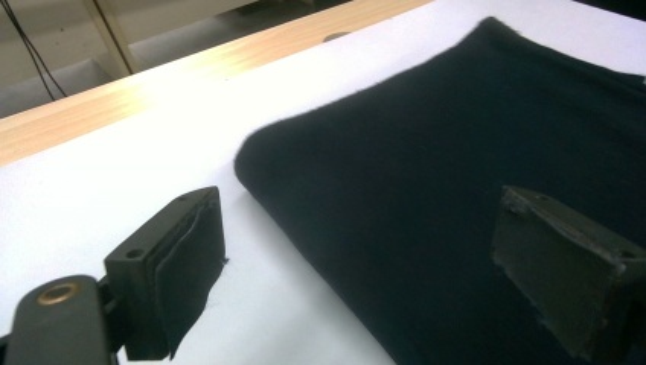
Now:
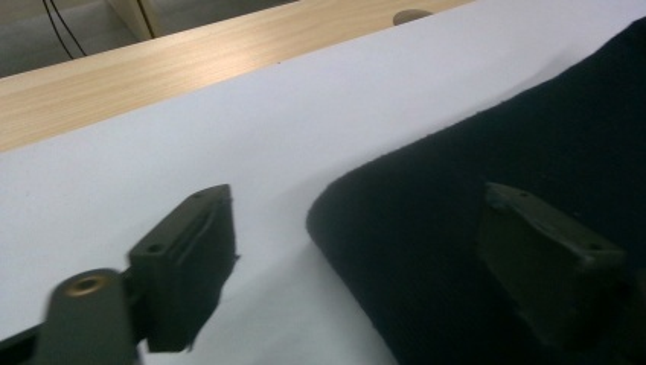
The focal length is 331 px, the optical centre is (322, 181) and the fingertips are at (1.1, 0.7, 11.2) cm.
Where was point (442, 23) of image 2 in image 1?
[358, 37]
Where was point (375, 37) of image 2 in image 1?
[306, 52]
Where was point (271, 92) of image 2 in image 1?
[220, 99]
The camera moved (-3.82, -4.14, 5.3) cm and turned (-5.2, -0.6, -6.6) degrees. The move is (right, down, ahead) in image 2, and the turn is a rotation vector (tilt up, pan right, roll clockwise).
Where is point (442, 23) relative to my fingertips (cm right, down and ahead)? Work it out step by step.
Match in image 1: (358, 37)
Lens distortion: small
With the camera's turn undone = (358, 37) rotated by (5.2, 0.6, 6.6) degrees = (382, 5)
Disparity in x = 382 - 442 = -60 px
Pixels from centre = 382 - 322 = 60 px
Depth = (focal length * move right - pixels from centre * move ahead) / disparity = (331 * (-3.82) - 60 * 5.3) / (-60) = (-1264.42 - 318) / (-60) = -1582.42 / (-60) = 26.4 cm
Right of the camera ≈ 9.6 cm
Down from the camera ≈ -12.7 cm
From the fingertips = (right, down, depth) - fingertips = (9.6, -12.7, 26.4) - (1.1, 0.7, 11.2) = (8.5, -13.4, 15.2) cm
Between the fingers? no
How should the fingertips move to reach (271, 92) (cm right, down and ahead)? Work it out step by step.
Match in image 1: (220, 99)
Lens distortion: small
With the camera's turn undone = (220, 99) rotated by (5.2, 0.6, 6.6) degrees = (233, 55)
Disparity in x = 233 - 271 = -38 px
Pixels from centre = 233 - 322 = -89 px
Depth = (focal length * move right - pixels from centre * move ahead) / disparity = (331 * (-3.82) - (-89) * 5.3) / (-38) = (-1264.42 - (-471.7)) / (-38) = -792.72 / (-38) = 20.9 cm
Right of the camera = (x - centre x) * depth / focal length = (271 - 322) * 20.9 / 331 = -3.2 cm
Down from the camera = (y - centre y) * depth / focal length = (92 - 181) * 20.9 / 331 = -5.6 cm
From the fingertips = (right, down, depth) - fingertips = (-3.2, -5.6, 20.9) - (1.1, 0.7, 11.2) = (-4.3, -6.3, 9.7) cm
Between the fingers? no
